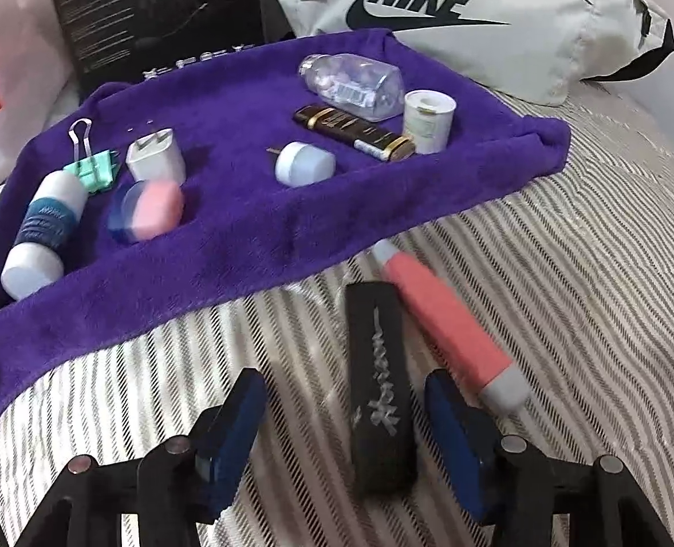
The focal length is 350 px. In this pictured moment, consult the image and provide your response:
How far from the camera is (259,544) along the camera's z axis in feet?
0.289

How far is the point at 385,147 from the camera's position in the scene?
0.184 meters

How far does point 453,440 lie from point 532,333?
7.2cm

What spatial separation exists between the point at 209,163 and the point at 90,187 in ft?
0.287

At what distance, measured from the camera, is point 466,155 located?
0.470 feet

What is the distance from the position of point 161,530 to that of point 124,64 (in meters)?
0.395

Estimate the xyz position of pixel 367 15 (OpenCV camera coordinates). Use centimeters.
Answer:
(2.6, -23.8, 25.8)

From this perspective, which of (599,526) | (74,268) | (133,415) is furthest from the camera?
(74,268)

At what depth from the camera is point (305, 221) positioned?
5.21 inches

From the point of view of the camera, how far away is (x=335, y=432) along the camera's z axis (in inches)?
4.42

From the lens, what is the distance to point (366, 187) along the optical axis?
5.26 inches

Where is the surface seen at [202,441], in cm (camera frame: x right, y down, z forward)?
(-3.4, 4.2, 7.7)

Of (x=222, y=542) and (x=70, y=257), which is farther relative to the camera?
(x=70, y=257)

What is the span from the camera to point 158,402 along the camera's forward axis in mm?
119

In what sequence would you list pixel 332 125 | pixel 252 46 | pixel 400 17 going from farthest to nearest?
pixel 252 46 → pixel 400 17 → pixel 332 125

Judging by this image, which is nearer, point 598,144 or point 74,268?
point 74,268

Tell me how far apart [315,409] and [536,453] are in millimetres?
76

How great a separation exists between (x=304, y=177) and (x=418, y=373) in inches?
4.03

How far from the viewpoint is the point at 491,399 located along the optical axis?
0.108 metres

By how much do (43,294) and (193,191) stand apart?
0.102m

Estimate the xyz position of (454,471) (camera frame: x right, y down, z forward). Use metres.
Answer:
(0.031, 0.052, 0.078)

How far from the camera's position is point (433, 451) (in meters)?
0.106

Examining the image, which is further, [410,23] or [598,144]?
[410,23]
